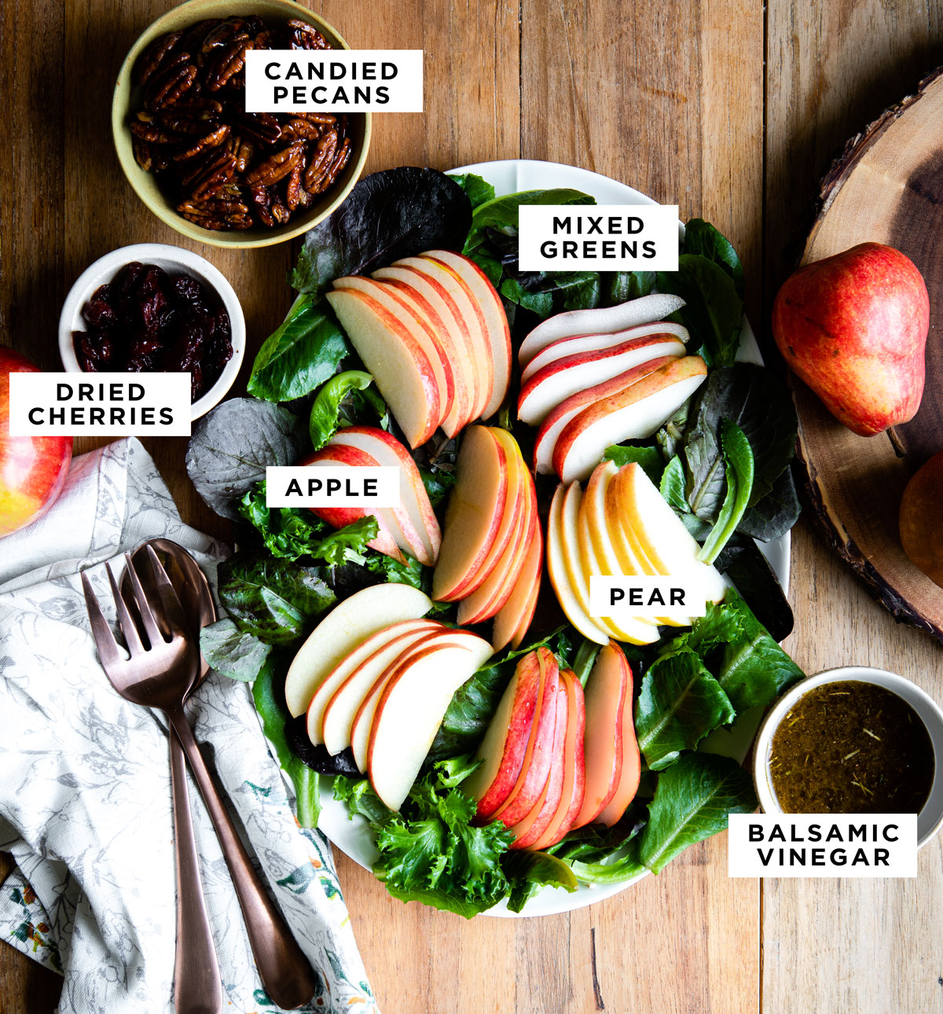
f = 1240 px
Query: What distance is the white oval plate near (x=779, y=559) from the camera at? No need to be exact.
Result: Estimated at 60cm.
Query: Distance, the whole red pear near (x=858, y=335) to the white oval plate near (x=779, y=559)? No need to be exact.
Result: 11cm
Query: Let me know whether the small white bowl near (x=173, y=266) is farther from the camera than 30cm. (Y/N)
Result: Y
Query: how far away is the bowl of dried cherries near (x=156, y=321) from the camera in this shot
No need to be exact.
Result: That's 58cm.
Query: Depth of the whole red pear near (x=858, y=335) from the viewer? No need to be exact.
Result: Estimated at 57cm.
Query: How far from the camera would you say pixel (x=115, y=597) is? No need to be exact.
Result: It's 60cm away.
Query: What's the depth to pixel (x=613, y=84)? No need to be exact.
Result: Roughly 63cm.
